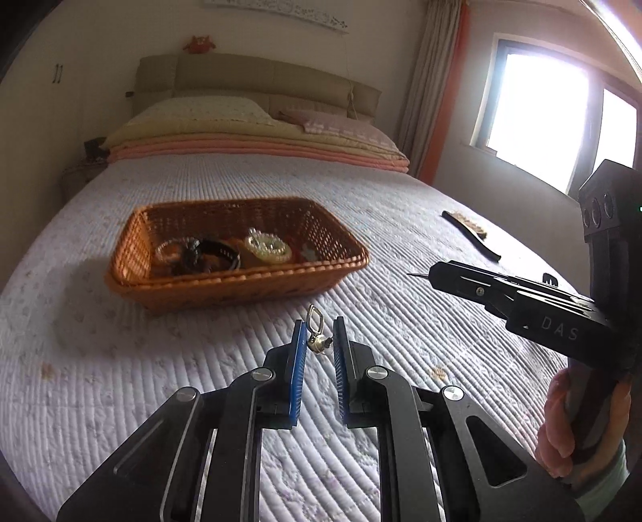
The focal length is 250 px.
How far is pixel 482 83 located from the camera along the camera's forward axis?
1.28 m

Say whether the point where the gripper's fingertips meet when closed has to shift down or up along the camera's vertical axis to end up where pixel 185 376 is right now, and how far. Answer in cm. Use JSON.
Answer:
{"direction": "down", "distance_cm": 6.0}

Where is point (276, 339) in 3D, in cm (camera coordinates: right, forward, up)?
(-4.4, 23.4, -7.3)

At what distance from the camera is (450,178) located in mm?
1834

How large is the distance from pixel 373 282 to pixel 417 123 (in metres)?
2.23

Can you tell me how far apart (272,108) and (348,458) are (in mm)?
1769

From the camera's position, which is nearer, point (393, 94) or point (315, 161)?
point (315, 161)

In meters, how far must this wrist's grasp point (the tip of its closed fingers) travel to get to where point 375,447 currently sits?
0.12

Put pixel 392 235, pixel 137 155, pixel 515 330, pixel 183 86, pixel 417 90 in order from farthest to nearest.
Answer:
pixel 417 90 > pixel 183 86 > pixel 137 155 > pixel 392 235 > pixel 515 330

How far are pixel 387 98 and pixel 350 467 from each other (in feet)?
8.20

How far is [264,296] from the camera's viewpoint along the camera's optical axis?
264 millimetres

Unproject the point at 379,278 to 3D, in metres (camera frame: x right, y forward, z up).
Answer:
(0.088, 0.364, -0.019)

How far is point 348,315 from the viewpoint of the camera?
0.29 meters

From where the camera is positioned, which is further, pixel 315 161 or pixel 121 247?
pixel 315 161

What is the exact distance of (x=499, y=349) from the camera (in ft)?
0.91

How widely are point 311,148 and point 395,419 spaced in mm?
1276

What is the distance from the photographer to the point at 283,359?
98 mm

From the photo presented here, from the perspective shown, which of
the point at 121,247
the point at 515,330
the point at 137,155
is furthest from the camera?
the point at 137,155

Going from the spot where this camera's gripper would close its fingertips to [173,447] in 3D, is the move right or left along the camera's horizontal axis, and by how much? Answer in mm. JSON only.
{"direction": "left", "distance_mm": 40}

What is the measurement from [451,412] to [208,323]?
0.757 ft

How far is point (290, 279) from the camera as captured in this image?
0.24 meters

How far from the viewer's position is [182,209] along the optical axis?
303mm

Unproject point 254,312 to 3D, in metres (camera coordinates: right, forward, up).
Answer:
(-0.072, 0.257, -0.050)

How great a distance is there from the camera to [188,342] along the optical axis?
204 millimetres

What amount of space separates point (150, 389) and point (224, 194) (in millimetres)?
473

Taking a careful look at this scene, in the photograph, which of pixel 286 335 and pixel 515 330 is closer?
pixel 515 330

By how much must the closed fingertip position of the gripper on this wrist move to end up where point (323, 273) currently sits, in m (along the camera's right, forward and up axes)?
(0.002, 0.117, 0.028)
